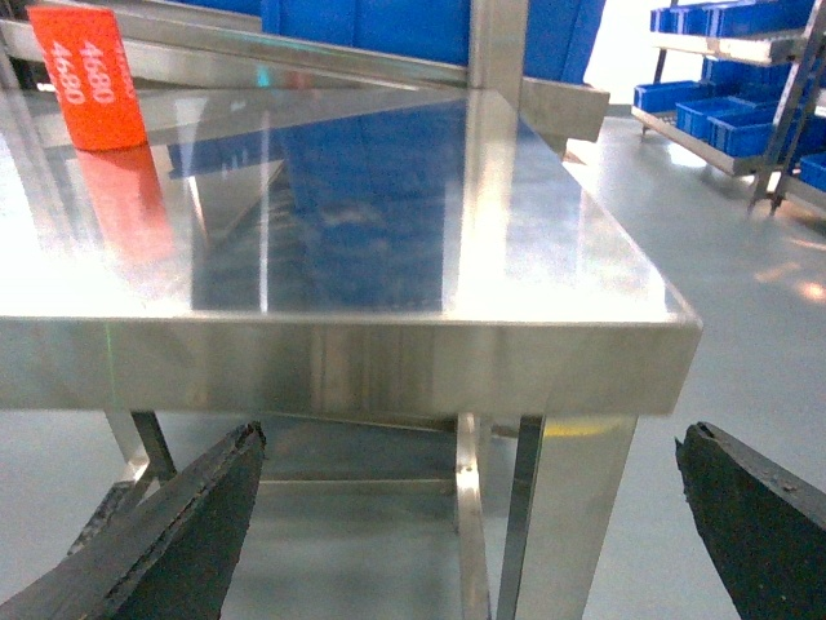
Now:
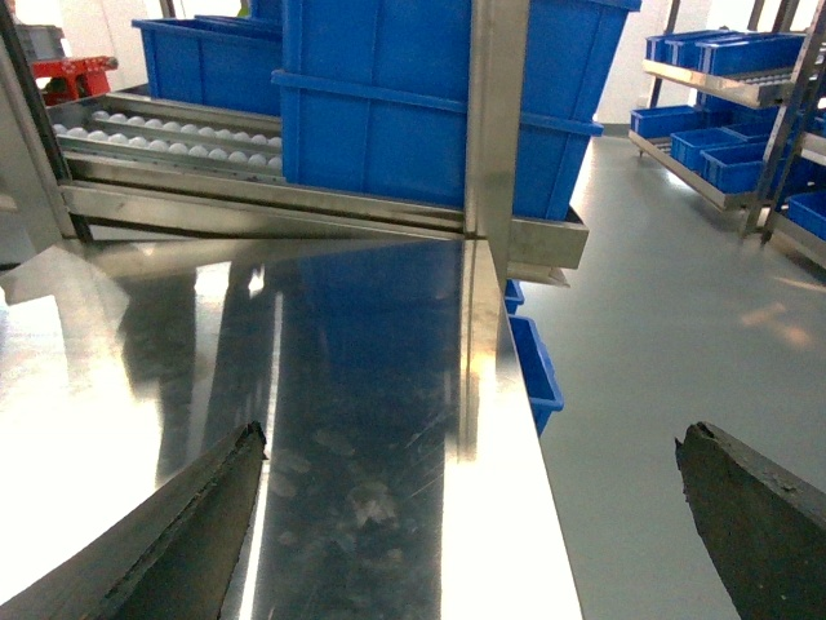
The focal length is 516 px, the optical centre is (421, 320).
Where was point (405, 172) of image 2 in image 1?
[402, 23]
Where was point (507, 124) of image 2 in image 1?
out of view
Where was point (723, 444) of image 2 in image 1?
on the gripper
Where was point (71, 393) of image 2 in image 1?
out of view
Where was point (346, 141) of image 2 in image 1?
out of view
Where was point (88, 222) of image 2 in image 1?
[35, 73]
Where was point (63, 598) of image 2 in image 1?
on the gripper
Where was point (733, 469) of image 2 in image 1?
on the gripper
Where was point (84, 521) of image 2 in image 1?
out of view
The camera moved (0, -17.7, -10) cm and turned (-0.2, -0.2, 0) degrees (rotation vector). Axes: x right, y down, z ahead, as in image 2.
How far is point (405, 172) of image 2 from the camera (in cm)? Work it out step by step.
In image 1: (402, 23)
Lens distortion: small
With the camera's turn undone = (402, 23) rotated by (0.2, 0.2, 0) degrees = (404, 21)
Disparity in y = 21 - 172 = -151 px
Pixels from centre = 21 - 320 = -299 px
Depth = (focal length * move down - pixels from centre * move ahead) / disparity = (516 * (-17.7) - (-299) * (-10)) / (-151) = (-9133.2 - 2990) / (-151) = -12123.2 / (-151) = 80.3 cm
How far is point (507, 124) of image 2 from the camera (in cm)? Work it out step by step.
In image 1: out of view, so can't triangulate
Depth by eye ≈ 66.0 cm
